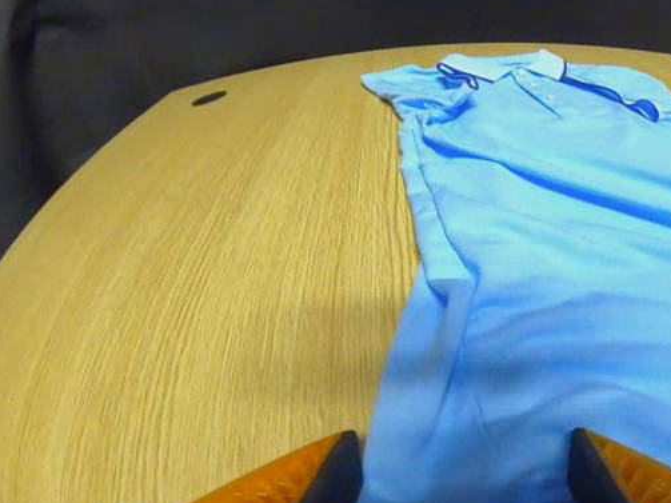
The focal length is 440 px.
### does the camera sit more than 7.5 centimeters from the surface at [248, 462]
Yep.

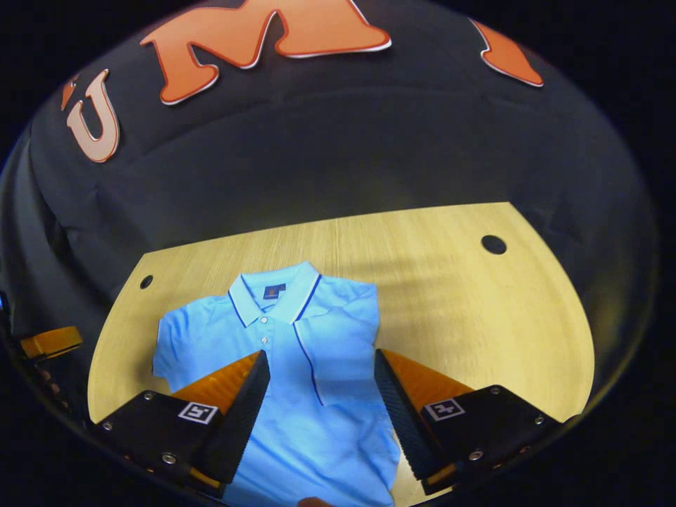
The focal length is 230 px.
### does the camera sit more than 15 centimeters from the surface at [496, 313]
Yep.

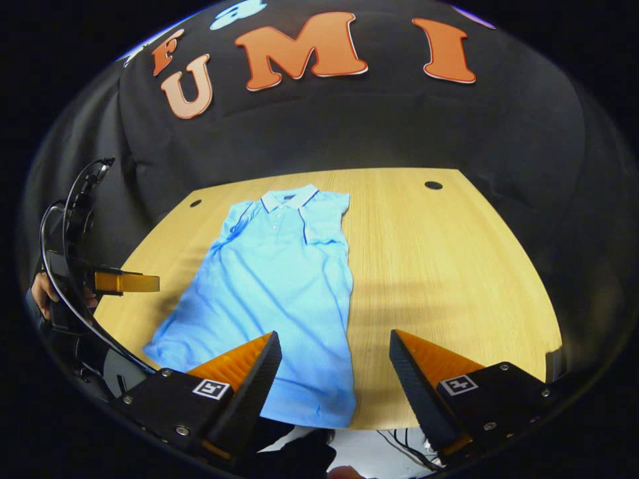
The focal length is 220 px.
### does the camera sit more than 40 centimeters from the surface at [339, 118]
Yep.

